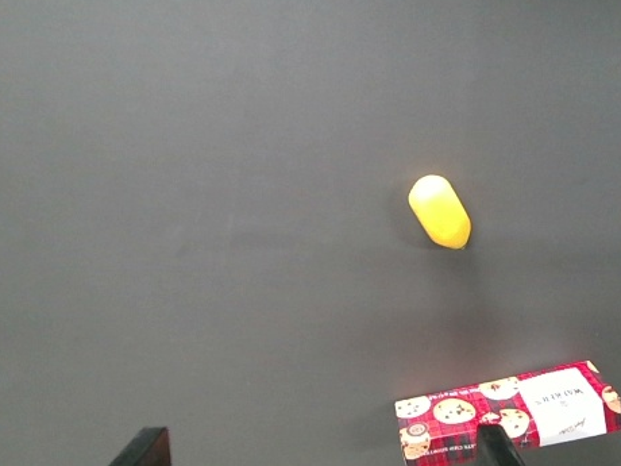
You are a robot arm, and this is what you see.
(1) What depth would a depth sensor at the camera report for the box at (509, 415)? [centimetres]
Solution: 59.0 centimeters.
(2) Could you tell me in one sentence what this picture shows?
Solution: A rounded yellow object and a red patterned box with a white label lie on a plain grey surface, with the dark tips of a gripper at the bottom edge.
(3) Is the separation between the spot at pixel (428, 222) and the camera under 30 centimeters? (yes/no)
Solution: No.
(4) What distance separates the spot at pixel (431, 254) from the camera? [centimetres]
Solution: 58.4 centimeters.
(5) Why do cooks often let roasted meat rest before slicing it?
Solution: Resting helps the meat hold on to its juices when it is cut.
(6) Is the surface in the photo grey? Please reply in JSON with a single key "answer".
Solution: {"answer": "yes"}
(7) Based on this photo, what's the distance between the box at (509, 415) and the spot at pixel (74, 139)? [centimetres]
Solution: 57.9 centimeters.
